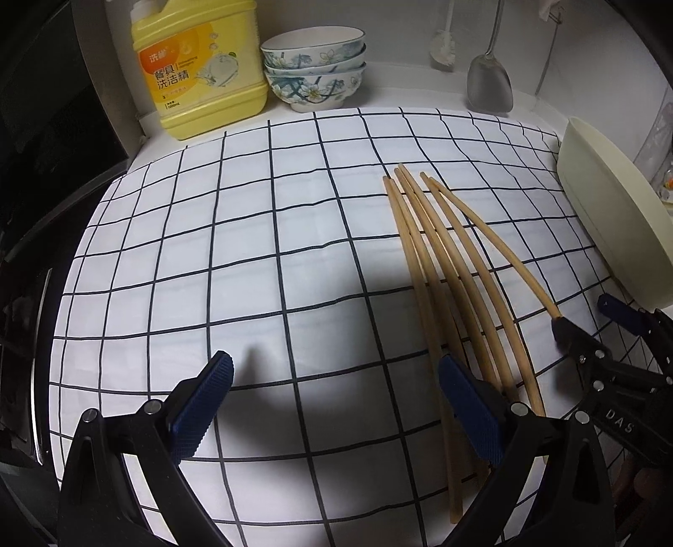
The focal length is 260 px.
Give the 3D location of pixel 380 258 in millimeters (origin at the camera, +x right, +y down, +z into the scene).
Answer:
(27, -14, 157)

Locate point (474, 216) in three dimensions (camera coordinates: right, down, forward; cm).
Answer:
(10.7, -5.0, 17.5)

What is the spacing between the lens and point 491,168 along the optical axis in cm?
20.9

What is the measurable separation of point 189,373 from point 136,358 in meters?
0.046

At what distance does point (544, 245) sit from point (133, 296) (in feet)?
1.068

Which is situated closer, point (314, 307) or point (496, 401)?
point (496, 401)

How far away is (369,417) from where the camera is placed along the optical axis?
113 mm

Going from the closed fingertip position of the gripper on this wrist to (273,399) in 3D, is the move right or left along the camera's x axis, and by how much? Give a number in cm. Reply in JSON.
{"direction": "left", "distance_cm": 3.2}

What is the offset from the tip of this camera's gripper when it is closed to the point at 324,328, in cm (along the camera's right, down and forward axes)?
(-0.6, -0.9, 0.6)

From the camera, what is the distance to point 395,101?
0.285 m

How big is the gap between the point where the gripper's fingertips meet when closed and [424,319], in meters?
0.051

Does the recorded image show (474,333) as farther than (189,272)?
No

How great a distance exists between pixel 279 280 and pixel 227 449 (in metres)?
0.102

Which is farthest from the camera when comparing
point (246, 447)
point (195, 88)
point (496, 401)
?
point (195, 88)

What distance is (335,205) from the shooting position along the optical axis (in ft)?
0.584

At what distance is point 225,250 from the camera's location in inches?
6.37

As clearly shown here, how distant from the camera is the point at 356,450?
0.105 meters

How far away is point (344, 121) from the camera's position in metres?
0.223

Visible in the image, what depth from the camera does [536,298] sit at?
0.143 metres

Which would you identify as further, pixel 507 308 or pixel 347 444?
pixel 507 308

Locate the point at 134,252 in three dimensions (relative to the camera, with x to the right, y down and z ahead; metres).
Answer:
(-0.164, -0.023, 0.162)

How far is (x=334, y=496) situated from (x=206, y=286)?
14.1 cm

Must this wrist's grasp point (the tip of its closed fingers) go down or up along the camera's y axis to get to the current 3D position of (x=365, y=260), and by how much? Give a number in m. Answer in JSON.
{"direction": "up", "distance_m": 0.048}

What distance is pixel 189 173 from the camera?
0.199m

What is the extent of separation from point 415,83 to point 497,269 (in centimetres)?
34.2

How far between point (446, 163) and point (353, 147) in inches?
3.46

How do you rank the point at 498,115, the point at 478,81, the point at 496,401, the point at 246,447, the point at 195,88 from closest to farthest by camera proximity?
the point at 496,401, the point at 246,447, the point at 195,88, the point at 478,81, the point at 498,115
